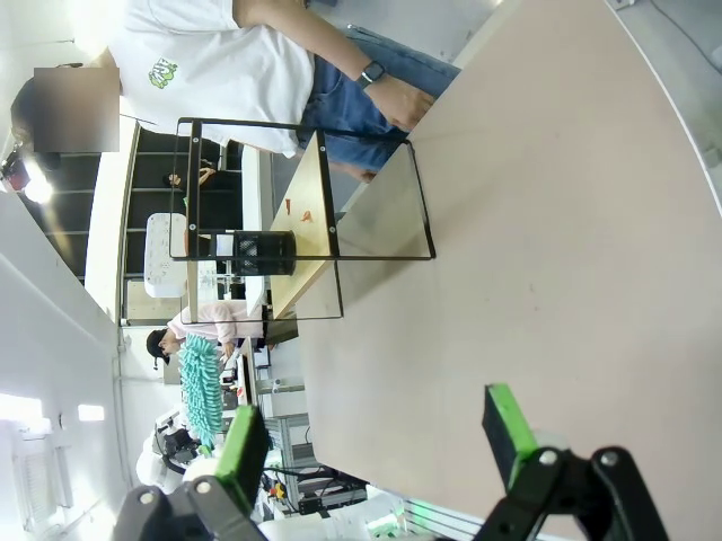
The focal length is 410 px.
Let me know the depth of the point at (78, 310). 3.70 metres, roughly.
What's the distance from my viewpoint to the point at (123, 367)? That's 5.11 metres.
Which one's nearer, the point at (134, 187) or the point at (31, 281)? It looks like the point at (31, 281) is nearer.
Say the depth of the point at (141, 315). Estimated at 5.55 metres.
